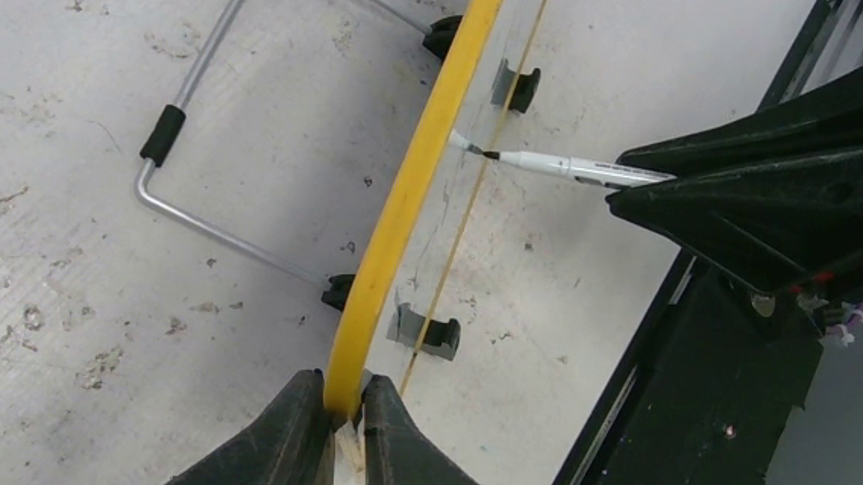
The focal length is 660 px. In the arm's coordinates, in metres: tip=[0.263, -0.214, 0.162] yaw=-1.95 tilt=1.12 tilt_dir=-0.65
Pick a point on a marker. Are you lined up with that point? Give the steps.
Marker: pixel (615, 176)
Spot straight below the gripper: (188, 401)
Offset right in the image ≈ 0.148 m
Offset up in the image ≈ 0.093 m
Image right, in the arm's axes = (cos(yaw), sin(yaw)) = (cos(-1.95), sin(-1.95)) = (-0.370, -0.929)
Image up, in the arm's axes = (-sin(yaw), cos(yaw)) = (0.929, -0.370)
Move = offset right * image right + offset up * image up = 0.148 * (-0.370, -0.929) + 0.093 * (0.929, -0.370) = (0.032, -0.172) m
Target = tip + move = (0.263, -0.214) + (0.032, -0.172) = (0.295, -0.386) m
Length of the move = sqrt(0.032^2 + (-0.172)^2) = 0.175 m
Lined up (within 0.02 m)? 0.175 >= 0.02, so no
